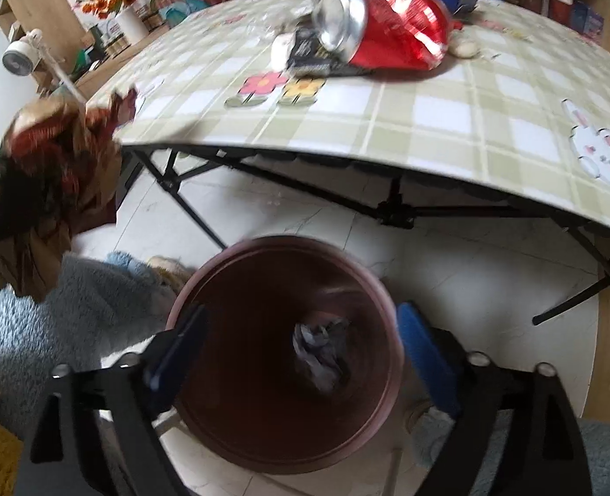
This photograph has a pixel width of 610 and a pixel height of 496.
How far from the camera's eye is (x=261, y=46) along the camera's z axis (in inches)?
9.05

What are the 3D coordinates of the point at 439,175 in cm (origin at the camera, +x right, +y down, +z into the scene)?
(6.7, -3.5, 11.8)

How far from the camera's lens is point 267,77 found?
189mm

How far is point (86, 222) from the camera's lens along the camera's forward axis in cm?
13.7

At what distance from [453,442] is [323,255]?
24.9cm

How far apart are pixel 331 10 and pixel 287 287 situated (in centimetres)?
35.5

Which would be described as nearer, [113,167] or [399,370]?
[113,167]

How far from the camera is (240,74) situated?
20.5cm

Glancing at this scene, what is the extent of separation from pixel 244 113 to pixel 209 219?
2.174 feet

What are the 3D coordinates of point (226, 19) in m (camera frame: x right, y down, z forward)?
(-0.145, -0.418, 0.347)

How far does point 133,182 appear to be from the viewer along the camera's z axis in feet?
3.23

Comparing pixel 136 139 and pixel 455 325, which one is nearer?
pixel 136 139

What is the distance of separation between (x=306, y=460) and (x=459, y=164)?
27.0 cm

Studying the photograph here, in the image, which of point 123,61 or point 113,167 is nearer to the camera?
point 113,167

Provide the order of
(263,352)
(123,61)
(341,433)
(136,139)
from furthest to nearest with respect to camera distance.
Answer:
(123,61) > (263,352) > (341,433) > (136,139)

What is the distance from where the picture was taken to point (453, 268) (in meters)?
0.57

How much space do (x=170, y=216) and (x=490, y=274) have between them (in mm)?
964

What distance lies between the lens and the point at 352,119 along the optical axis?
144 mm

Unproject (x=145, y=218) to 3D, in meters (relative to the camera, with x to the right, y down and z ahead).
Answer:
(-0.589, -0.101, 0.865)

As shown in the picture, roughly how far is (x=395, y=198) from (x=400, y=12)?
218mm

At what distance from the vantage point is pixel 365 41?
12.3cm

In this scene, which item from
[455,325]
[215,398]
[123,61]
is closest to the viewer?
[215,398]

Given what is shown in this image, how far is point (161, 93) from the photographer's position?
0.24 meters
